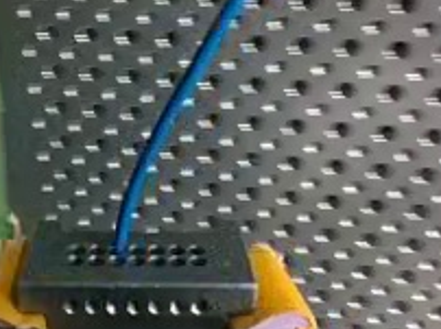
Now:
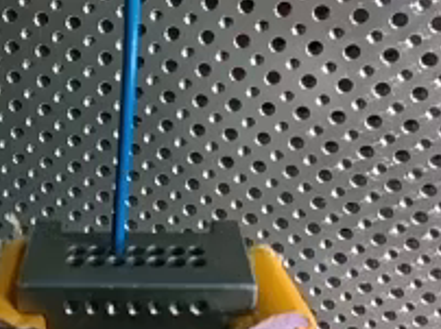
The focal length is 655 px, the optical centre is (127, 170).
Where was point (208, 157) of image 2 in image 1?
[350, 203]
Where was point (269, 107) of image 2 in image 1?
[436, 138]
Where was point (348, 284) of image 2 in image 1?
out of view
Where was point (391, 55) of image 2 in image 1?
out of view
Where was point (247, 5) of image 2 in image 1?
[413, 6]
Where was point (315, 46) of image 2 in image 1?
out of view
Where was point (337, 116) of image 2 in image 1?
out of view
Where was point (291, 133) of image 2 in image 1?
out of view
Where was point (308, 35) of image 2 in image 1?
out of view
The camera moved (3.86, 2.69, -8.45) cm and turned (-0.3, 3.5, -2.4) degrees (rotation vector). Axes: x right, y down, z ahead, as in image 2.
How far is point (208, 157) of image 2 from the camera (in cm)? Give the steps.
Same point in image 1: (350, 203)
Lens distortion: small
With the camera's turn undone = (350, 203) rotated by (0.3, -3.5, 2.4) degrees = (305, 207)
Shift in x = 305 - 208 = 97 px
Pixels from centre = 305 - 127 = 178 px
Depth = (focal length · move right - pixels from centre · move ahead) / shift = (655 · 3.86 - 178 · (-8.45)) / 97 = (2528.3 - (-1504.1)) / 97 = 4032.4 / 97 = 41.6 cm
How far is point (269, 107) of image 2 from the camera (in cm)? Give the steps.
Same point in image 1: (436, 138)
Lens distortion: small
With the camera's turn undone = (436, 138) rotated by (0.3, -3.5, 2.4) degrees = (390, 147)
Shift in x = 390 - 269 = 121 px
Pixels from centre = 390 - 127 = 263 px
Depth = (focal length · move right - pixels from centre · move ahead) / shift = (655 · 3.86 - 263 · (-8.45)) / 121 = (2528.3 - (-2222.35)) / 121 = 4750.65 / 121 = 39.3 cm
